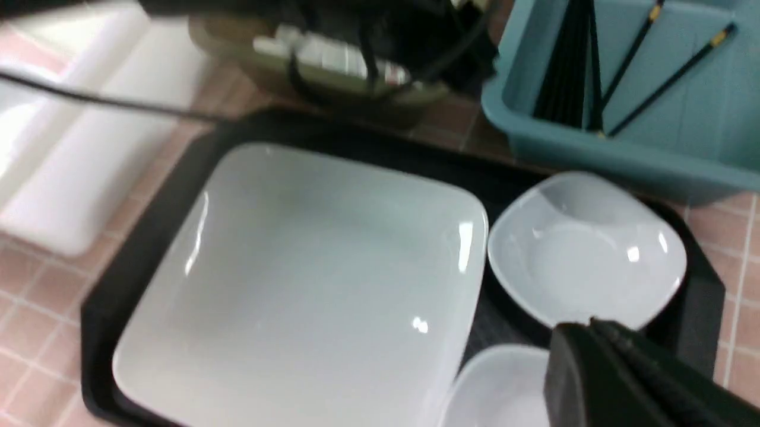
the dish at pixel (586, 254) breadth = 13 centimeters
